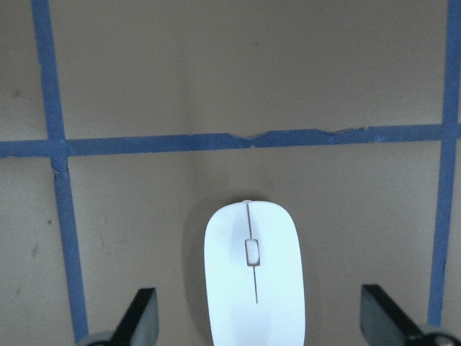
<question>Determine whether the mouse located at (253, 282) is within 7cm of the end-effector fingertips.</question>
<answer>yes</answer>
